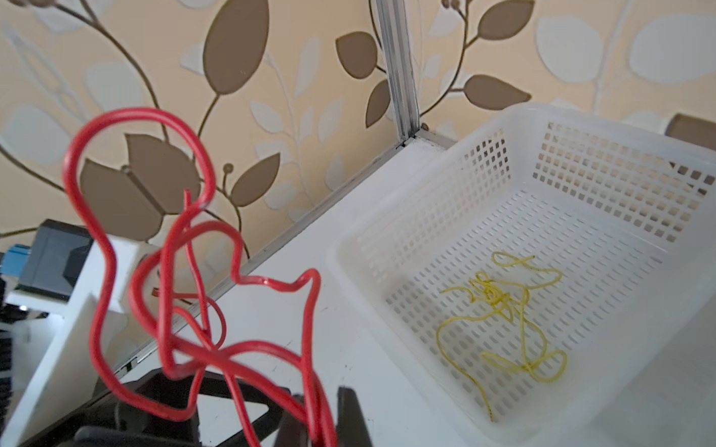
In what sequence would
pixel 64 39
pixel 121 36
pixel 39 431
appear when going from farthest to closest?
pixel 121 36 → pixel 64 39 → pixel 39 431

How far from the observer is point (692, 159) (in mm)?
370

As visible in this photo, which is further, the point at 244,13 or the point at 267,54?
the point at 267,54

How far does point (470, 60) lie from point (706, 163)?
11.64 inches

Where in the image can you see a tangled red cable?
(158,301)

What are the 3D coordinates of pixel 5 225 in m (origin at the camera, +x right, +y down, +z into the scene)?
(-0.427, 0.002, 0.364)

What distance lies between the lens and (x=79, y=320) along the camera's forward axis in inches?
5.11

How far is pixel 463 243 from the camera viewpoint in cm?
48.3

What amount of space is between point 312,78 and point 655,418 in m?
0.551

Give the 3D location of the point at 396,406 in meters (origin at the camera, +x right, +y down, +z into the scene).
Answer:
(0.039, 0.185, 0.377)

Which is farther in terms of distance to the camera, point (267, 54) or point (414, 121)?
point (414, 121)

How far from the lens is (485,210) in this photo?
1.659 feet

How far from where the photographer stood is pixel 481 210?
1.656 feet

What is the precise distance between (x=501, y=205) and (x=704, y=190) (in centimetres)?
19.1

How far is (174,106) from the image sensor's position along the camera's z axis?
432 mm

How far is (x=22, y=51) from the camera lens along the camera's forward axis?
0.313m

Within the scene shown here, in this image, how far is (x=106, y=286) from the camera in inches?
5.29

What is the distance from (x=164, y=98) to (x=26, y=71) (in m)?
0.139
